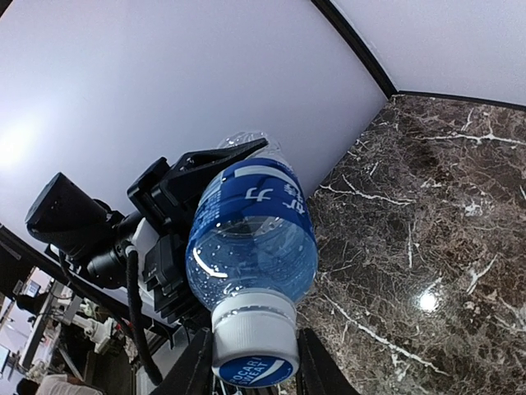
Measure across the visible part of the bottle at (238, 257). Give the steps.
Actual size ≈ 5.6 cm
Edge pixels: (188, 248), (315, 272)
Size in pixels = √((315 − 188)² + (272 − 248)²) = 129 px
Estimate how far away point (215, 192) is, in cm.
13.7
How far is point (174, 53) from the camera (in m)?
0.568
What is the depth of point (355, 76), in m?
0.710
